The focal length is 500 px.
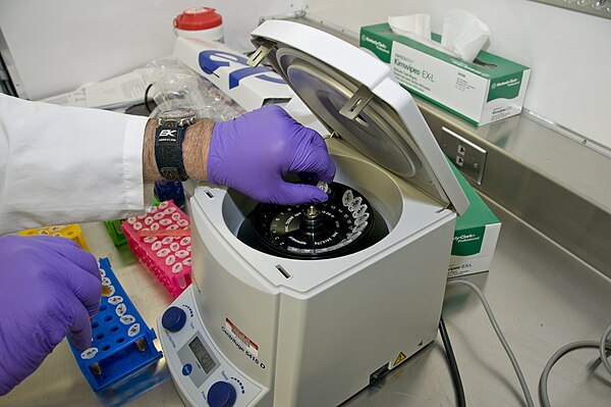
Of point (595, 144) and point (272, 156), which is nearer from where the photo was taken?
point (272, 156)

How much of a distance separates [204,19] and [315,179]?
92cm

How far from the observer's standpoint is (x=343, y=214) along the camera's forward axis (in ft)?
2.77

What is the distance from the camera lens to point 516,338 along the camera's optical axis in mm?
905

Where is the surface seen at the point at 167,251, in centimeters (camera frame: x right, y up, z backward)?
(-27, -9, -97)

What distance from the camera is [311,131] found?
827 millimetres

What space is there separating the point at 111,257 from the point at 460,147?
2.82 ft

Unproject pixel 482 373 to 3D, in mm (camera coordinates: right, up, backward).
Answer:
(302, -291, -850)

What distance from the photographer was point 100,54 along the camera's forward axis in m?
1.59

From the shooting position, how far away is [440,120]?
1229 millimetres

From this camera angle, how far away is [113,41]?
5.22 feet

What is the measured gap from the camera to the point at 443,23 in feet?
4.24

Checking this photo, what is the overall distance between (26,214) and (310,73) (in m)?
0.58

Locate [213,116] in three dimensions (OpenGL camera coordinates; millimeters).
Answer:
(-244, 229, -1314)

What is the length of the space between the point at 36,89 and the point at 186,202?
75 cm

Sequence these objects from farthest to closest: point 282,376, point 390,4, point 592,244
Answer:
point 390,4 → point 592,244 → point 282,376

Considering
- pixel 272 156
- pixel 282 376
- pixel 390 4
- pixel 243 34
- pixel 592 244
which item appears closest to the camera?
pixel 282 376

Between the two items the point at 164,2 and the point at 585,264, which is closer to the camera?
the point at 585,264

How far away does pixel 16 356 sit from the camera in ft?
2.17

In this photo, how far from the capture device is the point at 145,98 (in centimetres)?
150

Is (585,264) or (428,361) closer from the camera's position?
(428,361)

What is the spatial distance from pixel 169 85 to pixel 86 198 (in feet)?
2.15

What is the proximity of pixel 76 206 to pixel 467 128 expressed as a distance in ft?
2.85
